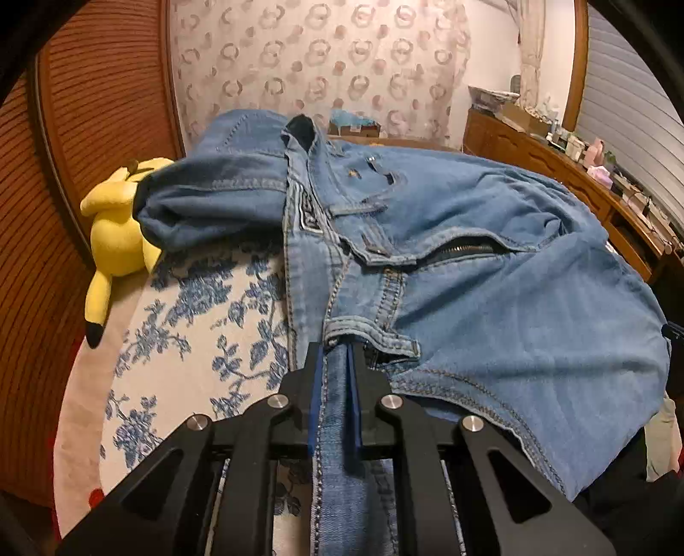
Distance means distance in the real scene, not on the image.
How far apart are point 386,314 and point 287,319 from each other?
0.195 feet

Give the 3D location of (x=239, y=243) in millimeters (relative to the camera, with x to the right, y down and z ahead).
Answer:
(-79, -37, 207)

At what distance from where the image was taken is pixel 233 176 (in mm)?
185

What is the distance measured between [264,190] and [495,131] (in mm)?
1987

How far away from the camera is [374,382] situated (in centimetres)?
9.3

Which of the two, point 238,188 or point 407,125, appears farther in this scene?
point 407,125

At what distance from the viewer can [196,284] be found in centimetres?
17.7

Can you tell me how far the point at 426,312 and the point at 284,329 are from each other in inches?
3.40

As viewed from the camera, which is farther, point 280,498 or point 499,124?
point 499,124

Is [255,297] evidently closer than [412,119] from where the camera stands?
Yes

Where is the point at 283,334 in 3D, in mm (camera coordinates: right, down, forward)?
(-30, 27, 153)

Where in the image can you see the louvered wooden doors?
(86, 128)

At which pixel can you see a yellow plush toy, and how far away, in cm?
[116, 239], 35.5 cm

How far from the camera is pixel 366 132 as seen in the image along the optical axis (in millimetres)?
1565

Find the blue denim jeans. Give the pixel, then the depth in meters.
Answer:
(491, 274), 0.167 meters

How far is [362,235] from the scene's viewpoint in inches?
7.69

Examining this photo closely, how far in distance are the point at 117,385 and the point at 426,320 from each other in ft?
0.661

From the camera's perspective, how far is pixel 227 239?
210 mm

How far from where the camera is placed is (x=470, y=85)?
4.664 ft

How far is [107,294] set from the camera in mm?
389
